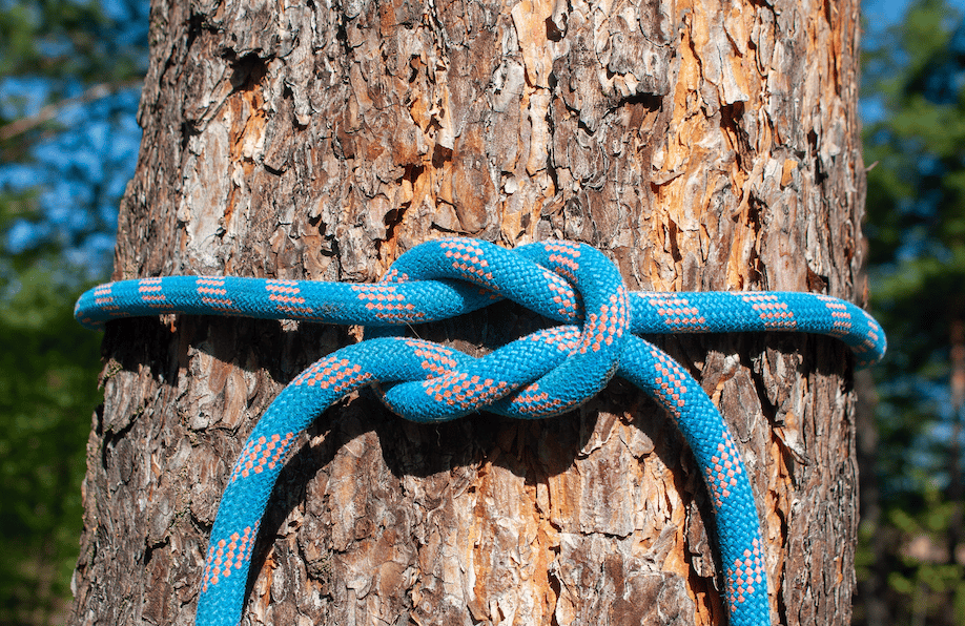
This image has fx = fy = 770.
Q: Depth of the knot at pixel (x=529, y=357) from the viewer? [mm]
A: 181 mm
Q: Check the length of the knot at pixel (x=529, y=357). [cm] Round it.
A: 6 cm
